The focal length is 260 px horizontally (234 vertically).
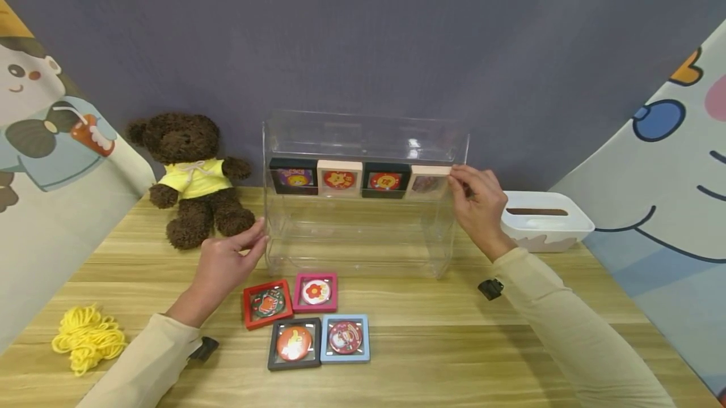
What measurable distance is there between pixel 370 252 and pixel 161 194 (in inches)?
16.21

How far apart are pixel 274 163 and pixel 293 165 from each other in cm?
3.0

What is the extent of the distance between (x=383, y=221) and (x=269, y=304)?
294 millimetres

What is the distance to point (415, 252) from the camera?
1.783 ft

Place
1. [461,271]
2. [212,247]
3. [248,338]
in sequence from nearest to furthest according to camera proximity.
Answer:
[212,247], [248,338], [461,271]

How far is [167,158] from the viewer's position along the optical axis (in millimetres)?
490

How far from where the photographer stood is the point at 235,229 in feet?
1.657

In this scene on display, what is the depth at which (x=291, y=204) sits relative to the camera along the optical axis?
0.598m

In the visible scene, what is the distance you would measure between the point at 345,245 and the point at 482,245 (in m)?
0.262

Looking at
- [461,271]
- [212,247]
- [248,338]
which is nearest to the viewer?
[212,247]

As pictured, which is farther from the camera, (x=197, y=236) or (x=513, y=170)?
(x=513, y=170)

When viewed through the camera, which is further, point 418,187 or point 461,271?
point 461,271

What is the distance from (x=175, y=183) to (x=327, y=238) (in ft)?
1.043

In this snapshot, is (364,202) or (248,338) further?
(364,202)

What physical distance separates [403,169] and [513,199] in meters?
0.297

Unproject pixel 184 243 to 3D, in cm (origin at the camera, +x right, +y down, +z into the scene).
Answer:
(-31.3, 7.8, 47.3)

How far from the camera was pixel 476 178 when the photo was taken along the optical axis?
1.238 feet

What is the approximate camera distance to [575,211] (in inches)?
21.89

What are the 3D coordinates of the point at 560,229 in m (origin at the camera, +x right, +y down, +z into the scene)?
(0.391, 0.054, 0.516)

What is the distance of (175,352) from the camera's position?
295mm

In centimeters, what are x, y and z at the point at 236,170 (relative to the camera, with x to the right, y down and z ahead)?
(-25.5, -7.8, 54.5)

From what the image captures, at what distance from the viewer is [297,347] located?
0.382 metres

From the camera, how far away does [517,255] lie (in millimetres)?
353
